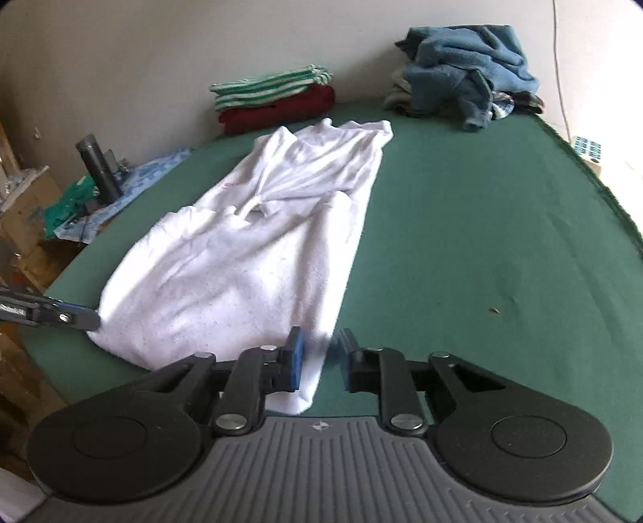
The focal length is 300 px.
The estimated distance from the surface at (263,513) to the surface at (258,430) is 0.022 m.
The estimated distance from the surface at (444,379) to the surface at (524,309) is 0.119 m.
The estimated distance from the surface at (176,436) to the surface at (480,279) is 0.191 m.
From the camera's viewpoint, the closer of the surface at (412,173) and the surface at (263,513) is the surface at (263,513).
Relative to the camera, the surface at (258,430) sits at a depth of 0.054 m.
